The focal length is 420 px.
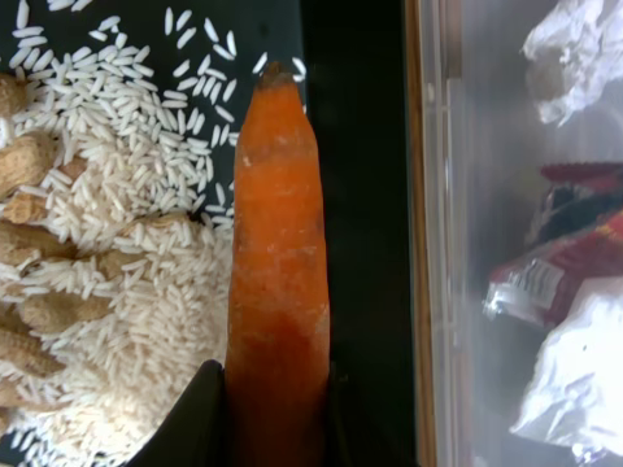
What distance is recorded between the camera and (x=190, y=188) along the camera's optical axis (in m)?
0.13

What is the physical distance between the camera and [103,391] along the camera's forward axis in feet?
0.40

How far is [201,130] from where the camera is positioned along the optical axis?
125mm

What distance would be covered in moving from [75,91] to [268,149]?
2.52 inches

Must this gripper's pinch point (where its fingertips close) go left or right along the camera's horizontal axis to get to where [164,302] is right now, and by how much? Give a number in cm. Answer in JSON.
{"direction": "left", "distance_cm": 3.5}

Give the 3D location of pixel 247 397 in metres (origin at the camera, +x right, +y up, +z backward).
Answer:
(-0.012, -0.031, -0.078)

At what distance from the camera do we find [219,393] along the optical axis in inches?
3.24

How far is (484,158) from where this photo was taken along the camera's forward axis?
0.17 meters

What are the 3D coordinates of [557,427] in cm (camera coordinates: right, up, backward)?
(9.7, -7.7, -17.4)

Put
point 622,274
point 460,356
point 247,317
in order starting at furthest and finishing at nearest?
1. point 460,356
2. point 622,274
3. point 247,317

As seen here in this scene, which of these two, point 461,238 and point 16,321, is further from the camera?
point 461,238

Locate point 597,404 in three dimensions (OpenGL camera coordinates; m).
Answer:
(0.110, -0.066, -0.171)

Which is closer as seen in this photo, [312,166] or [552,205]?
[312,166]

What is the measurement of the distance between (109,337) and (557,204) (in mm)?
156

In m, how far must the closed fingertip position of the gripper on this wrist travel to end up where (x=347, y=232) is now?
0.07

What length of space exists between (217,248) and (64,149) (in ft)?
0.17

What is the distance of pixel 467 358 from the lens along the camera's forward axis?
0.584 ft

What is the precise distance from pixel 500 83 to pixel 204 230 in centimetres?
12.0

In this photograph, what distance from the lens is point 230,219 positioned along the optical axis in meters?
0.13

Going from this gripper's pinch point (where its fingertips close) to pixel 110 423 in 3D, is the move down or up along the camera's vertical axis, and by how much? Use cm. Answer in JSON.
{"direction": "down", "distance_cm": 2.6}

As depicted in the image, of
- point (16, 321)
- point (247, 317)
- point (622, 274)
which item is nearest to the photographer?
point (247, 317)

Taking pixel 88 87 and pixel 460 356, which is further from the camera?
pixel 460 356

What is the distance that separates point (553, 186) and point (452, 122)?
0.04 metres

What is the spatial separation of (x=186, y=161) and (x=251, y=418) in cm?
7.8

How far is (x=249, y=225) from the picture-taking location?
0.09 metres

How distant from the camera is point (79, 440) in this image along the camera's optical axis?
12.5cm

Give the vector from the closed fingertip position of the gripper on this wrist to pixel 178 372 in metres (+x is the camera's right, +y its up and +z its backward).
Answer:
(-0.032, -0.010, -0.034)
